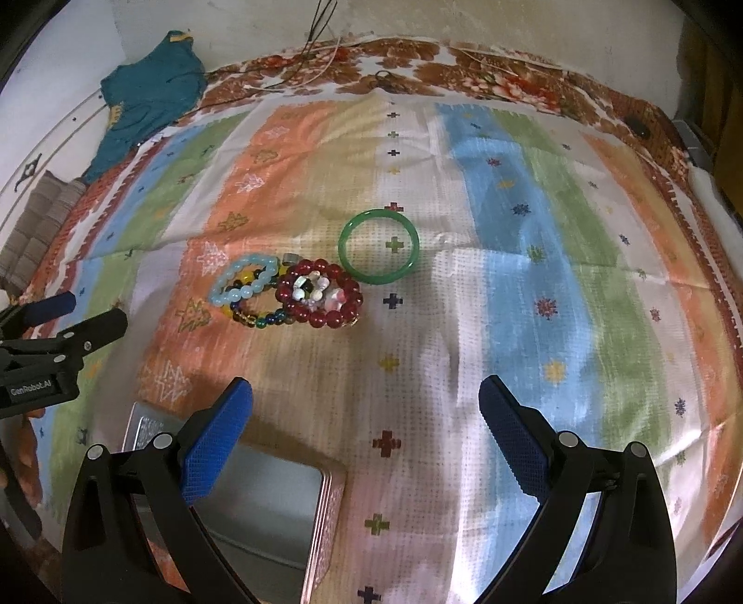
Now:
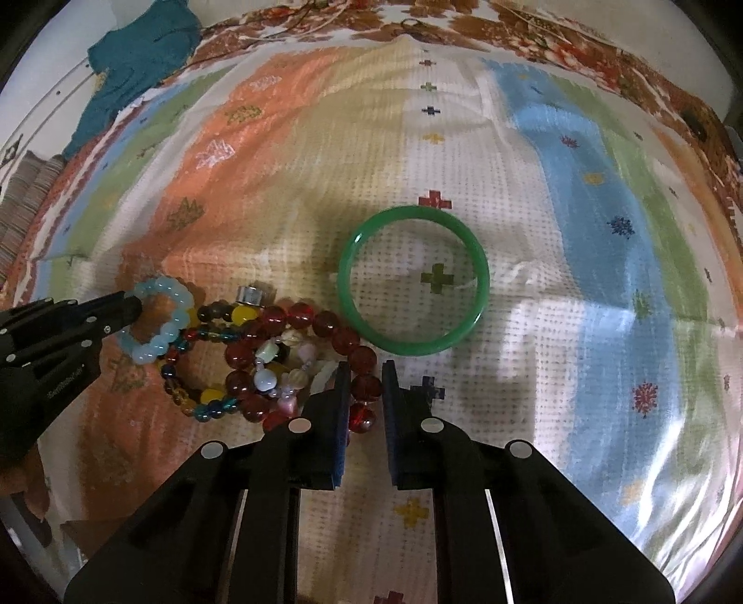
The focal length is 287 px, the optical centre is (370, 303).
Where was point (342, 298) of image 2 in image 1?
[342, 258]
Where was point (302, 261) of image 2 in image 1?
[320, 240]
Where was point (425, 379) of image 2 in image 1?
[391, 294]
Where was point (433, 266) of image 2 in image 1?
[391, 238]
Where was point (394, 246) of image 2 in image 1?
[370, 230]
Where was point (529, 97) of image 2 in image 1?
[465, 133]
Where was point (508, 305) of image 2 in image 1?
[434, 254]
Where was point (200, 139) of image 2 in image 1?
[235, 172]
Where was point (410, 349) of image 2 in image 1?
[380, 280]
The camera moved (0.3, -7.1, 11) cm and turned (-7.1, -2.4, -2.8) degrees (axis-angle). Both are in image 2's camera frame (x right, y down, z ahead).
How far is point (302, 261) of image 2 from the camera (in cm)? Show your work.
Match in image 1: (320, 240)
Lens distortion: small
With the camera's turn undone = (320, 240) rotated by (7.1, 2.4, 2.8) degrees = (335, 200)
Disparity in y = 200 − 261 = -61 px
Pixels from centre = 200 − 303 = -103 px
Depth = (focal length × move down − pixels from centre × move ahead) ÷ disparity = (287 × (-7.1) − (-103) × 11) ÷ (-61) = (-2037.7 − (-1133)) ÷ (-61) = -904.7 ÷ (-61) = 14.8 cm
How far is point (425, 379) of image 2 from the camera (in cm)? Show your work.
Match in image 1: (391, 294)
Lens distortion: small
With the camera's turn undone = (391, 294) rotated by (7.1, 2.4, 2.8) degrees = (405, 259)
Disparity in y = 259 − 379 = -120 px
Pixels from centre = 259 − 303 = -44 px
Depth = (focal length × move down − pixels from centre × move ahead) ÷ disparity = (287 × (-7.1) − (-44) × 11) ÷ (-120) = (-2037.7 − (-484)) ÷ (-120) = -1553.7 ÷ (-120) = 12.9 cm
